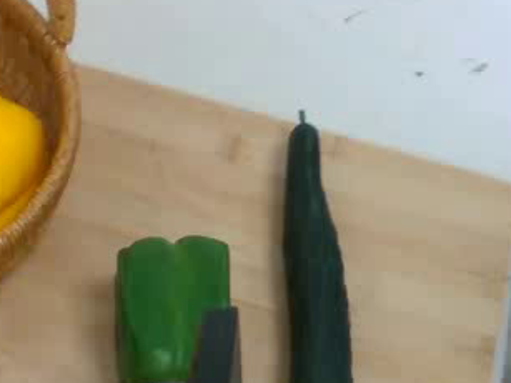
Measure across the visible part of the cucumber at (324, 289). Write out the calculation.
Physical size ≈ 3.2 cm
Endpoints: (289, 291), (345, 288)
Size in pixels = √((345 − 289)² + (291 − 288)²) = 56 px
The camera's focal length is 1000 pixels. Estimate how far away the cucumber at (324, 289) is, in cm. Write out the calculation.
Distance from the camera = focal length × physical size / size in pixels = 1000 × 3.2 / 56 = 57.1 cm
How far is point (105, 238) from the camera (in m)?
0.597
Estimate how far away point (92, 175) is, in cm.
62.1
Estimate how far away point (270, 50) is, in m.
0.716
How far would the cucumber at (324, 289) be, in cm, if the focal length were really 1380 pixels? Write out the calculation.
Distance from the camera = focal length × physical size / size in pixels = 1380 × 3.2 / 56 = 78.9 cm
